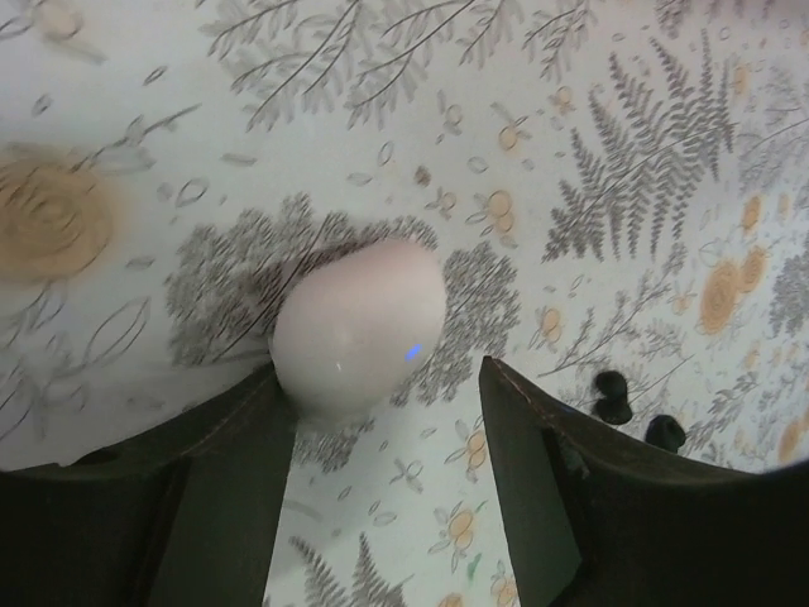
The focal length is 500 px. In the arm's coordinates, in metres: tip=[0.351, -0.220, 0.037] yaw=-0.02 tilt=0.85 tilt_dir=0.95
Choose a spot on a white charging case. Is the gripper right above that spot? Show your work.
White charging case: pixel (358, 325)
Going straight down, the gripper lands at: (390, 368)
Gap right in the picture ~ -0.017 m
Gap up in the picture ~ 0.018 m
Picture right, in the arm's axes = (cos(yaw), sin(yaw)) = (cos(-0.02), sin(-0.02)) = (1.000, -0.020)
Picture up, in the arm's axes = (-sin(yaw), cos(yaw)) = (0.020, 1.000)
Move = gap right * picture right + gap up * picture up = -0.017 * (1.000, -0.020) + 0.018 * (0.020, 1.000) = (-0.017, 0.018) m
Goal = tip + move = (0.351, -0.220) + (-0.017, 0.018) = (0.334, -0.202) m
Distance to move = sqrt((-0.017)**2 + 0.018**2) = 0.025 m
Lined up (within 0.02 m)? 0.025 >= 0.02, so no
